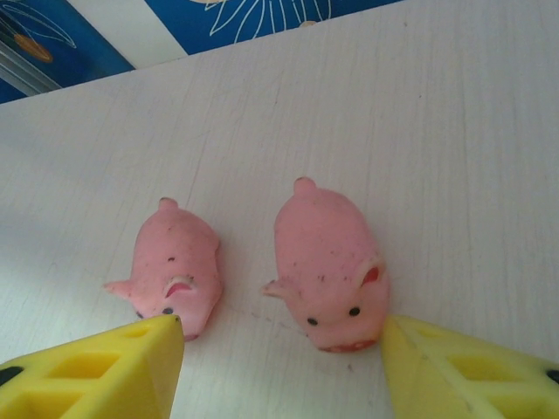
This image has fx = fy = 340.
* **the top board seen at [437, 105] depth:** 5 inches
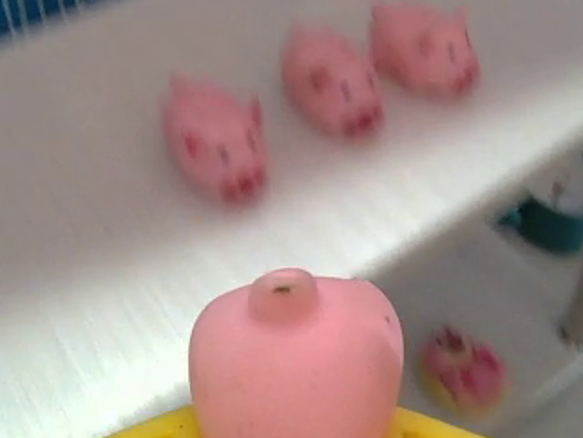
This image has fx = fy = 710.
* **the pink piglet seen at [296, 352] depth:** 3 inches
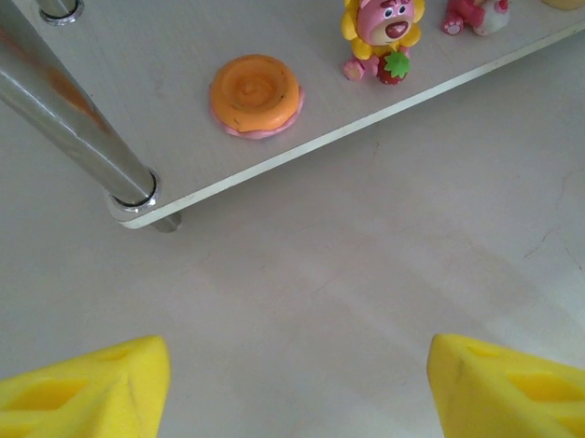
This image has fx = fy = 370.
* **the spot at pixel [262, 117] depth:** 9 inches
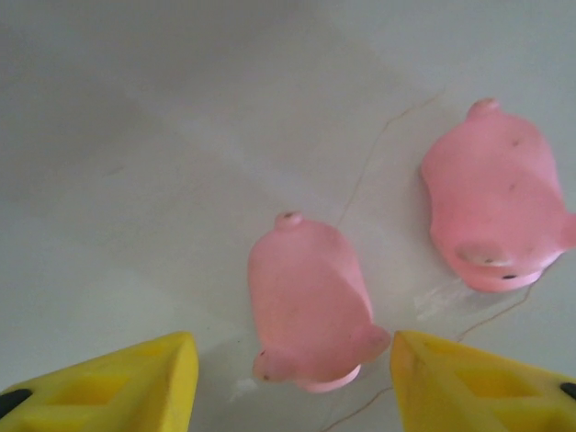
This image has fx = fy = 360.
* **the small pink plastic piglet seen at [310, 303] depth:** 3 inches
